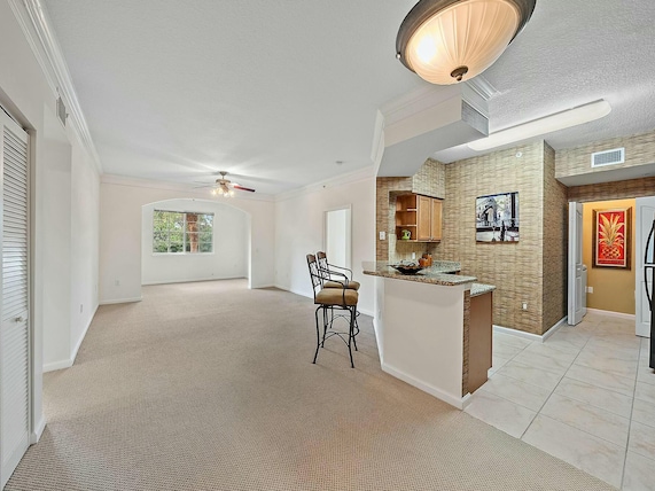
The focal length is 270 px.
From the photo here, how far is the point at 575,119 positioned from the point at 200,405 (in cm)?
473

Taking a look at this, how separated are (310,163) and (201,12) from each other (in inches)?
123

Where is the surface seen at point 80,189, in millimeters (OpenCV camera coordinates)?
(-2998, -672, 3276)

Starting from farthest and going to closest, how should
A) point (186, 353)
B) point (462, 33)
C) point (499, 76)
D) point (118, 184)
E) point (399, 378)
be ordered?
1. point (118, 184)
2. point (186, 353)
3. point (399, 378)
4. point (499, 76)
5. point (462, 33)

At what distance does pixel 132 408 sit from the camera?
2.09m

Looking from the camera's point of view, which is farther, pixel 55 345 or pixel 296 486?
pixel 55 345

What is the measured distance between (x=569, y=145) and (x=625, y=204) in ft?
7.89

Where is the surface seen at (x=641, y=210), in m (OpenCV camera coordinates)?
(4.30, -0.48, 3.82)

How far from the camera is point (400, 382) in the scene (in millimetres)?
2581

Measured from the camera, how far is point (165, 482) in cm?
145

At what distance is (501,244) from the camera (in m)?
4.05

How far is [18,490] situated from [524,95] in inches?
173

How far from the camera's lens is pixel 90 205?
4002 millimetres

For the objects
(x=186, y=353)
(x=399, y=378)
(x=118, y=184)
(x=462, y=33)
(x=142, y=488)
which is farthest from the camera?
(x=118, y=184)

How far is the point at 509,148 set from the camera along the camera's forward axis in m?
3.92

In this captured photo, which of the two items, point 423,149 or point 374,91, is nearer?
point 374,91

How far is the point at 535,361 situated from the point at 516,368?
35cm

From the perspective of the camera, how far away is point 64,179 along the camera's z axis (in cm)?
270

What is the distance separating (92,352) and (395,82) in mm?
4190

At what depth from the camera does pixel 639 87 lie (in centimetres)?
240

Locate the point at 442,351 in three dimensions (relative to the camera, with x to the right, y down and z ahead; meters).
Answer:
(0.96, 0.90, 2.32)

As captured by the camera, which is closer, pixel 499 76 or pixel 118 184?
pixel 499 76

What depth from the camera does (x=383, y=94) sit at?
244 cm
